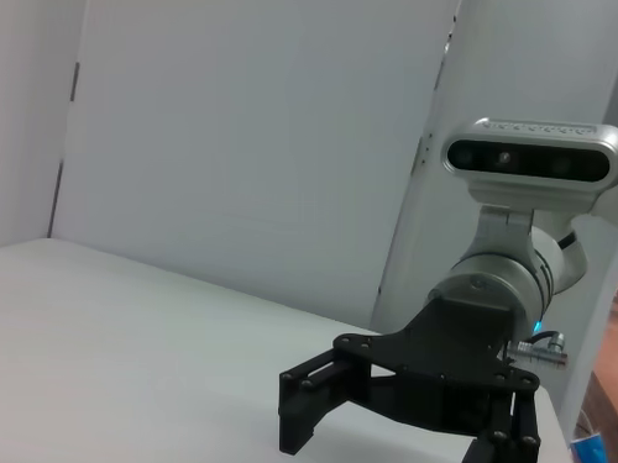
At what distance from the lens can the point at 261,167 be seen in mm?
844

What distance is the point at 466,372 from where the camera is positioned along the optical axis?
0.337 meters

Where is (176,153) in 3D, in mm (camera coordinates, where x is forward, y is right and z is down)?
(854, -151, -89)

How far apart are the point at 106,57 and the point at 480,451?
0.683 meters

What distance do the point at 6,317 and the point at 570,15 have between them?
24.84 inches

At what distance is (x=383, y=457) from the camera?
0.527 metres

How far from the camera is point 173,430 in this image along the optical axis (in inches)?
19.23

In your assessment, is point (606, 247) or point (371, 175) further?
point (606, 247)

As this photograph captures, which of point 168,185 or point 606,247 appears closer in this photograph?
point 168,185

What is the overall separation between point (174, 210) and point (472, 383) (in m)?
0.588

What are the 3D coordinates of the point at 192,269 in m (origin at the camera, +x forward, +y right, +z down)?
(0.871, -0.136, 0.045)

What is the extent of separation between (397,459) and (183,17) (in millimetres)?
537

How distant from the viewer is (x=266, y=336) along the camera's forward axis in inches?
28.36

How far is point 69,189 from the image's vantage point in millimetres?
877

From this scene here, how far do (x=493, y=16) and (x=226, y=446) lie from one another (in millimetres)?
553

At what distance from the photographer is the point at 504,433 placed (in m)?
0.311

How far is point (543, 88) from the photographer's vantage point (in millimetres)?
824

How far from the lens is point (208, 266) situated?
0.868 m

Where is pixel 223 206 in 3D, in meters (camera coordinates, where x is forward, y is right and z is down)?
(0.856, -0.098, -0.028)

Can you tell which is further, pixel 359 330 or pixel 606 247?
pixel 606 247

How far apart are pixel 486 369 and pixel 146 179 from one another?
600 millimetres
